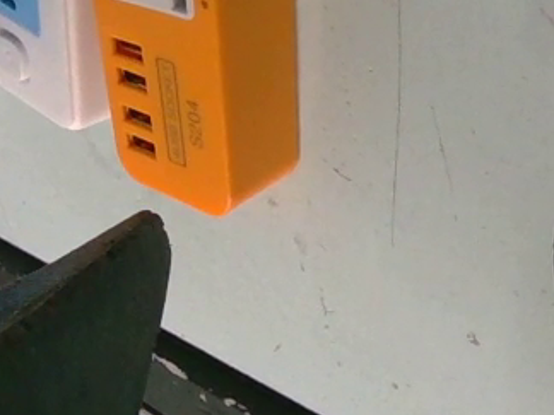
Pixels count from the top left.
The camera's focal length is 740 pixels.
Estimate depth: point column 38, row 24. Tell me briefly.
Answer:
23.8 cm.
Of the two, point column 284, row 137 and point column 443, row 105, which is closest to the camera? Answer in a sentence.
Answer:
It looks like point column 443, row 105 is nearer.
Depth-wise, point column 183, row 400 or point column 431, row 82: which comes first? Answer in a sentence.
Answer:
Point column 431, row 82 is the nearer one.
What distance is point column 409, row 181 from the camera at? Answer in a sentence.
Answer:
It's roughly 20.7 cm from the lens.
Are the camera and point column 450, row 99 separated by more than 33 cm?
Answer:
no
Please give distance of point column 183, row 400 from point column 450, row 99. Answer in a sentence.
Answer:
The distance is about 22.9 cm.
